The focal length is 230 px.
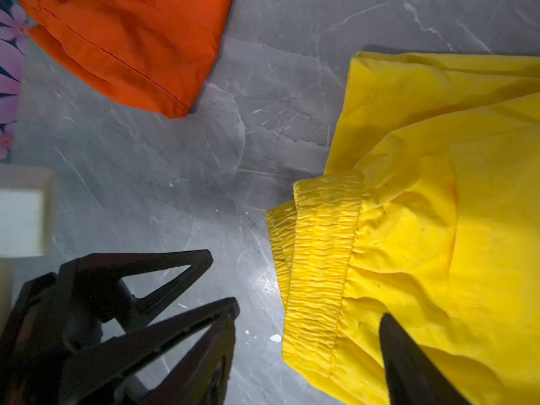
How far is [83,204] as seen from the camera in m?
0.36

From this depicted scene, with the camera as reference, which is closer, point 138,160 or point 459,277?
point 459,277

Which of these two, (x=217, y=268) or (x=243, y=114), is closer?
(x=243, y=114)

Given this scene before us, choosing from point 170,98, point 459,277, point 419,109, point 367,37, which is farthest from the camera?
point 170,98

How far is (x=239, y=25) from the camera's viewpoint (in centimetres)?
25.6

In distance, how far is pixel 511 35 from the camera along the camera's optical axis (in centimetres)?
16.0

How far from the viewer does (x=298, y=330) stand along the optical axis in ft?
0.62

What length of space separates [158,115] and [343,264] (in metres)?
0.28

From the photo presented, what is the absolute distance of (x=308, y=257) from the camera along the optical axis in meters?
0.17

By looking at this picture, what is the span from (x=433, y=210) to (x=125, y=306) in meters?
0.23

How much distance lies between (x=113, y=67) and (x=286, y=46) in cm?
19.0

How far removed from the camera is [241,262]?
0.905ft

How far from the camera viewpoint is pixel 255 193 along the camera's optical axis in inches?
10.35

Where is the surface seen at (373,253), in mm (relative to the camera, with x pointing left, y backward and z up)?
(-81, -168, -38)

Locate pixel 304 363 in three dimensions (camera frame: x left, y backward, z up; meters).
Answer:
(-0.030, -0.191, -0.127)

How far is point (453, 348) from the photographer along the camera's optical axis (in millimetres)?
162

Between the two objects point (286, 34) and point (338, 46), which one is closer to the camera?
point (338, 46)

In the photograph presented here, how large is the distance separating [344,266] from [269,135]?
152 mm

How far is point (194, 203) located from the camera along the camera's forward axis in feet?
0.97

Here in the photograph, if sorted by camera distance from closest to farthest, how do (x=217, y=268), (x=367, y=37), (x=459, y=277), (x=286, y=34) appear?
1. (x=459, y=277)
2. (x=367, y=37)
3. (x=286, y=34)
4. (x=217, y=268)

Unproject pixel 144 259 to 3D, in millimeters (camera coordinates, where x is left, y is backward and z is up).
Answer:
(86, -177, -38)

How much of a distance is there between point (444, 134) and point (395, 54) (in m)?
0.09

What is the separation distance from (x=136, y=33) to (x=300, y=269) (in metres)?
0.29
